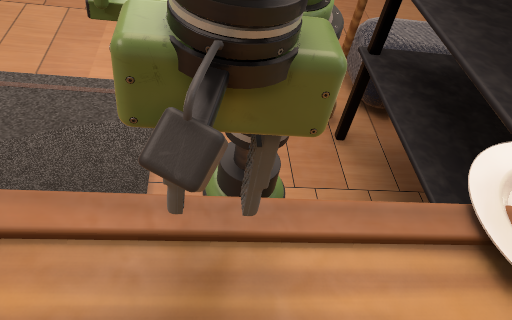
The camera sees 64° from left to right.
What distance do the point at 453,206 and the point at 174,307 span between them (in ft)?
0.847

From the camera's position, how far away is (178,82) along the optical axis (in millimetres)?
192

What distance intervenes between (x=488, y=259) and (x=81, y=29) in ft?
7.355

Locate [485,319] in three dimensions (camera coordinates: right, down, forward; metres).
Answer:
(0.172, 0.120, 0.308)

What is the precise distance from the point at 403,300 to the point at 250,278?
117 millimetres

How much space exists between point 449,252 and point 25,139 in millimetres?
1584

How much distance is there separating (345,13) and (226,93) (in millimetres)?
2792

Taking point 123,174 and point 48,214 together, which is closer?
point 48,214

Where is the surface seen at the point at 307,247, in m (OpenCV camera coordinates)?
(0.041, 0.070, 0.329)

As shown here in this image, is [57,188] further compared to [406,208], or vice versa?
[57,188]

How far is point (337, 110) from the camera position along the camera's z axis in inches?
77.93

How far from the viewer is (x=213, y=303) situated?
28.5 centimetres

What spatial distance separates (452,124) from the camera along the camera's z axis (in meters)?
1.276

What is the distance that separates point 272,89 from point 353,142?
168.7 centimetres

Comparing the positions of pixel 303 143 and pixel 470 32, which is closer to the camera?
pixel 470 32

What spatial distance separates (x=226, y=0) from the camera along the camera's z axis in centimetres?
16.1

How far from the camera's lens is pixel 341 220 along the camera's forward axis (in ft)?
1.117

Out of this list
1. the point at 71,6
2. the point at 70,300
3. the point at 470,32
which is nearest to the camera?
the point at 70,300

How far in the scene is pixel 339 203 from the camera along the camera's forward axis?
0.353m

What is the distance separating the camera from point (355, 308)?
298mm

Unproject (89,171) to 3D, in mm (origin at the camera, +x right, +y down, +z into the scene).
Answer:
(-601, 41, 1480)

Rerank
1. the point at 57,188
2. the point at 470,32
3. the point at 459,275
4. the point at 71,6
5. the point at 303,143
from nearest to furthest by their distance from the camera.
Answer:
the point at 459,275, the point at 470,32, the point at 57,188, the point at 303,143, the point at 71,6

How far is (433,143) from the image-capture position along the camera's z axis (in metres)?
1.195
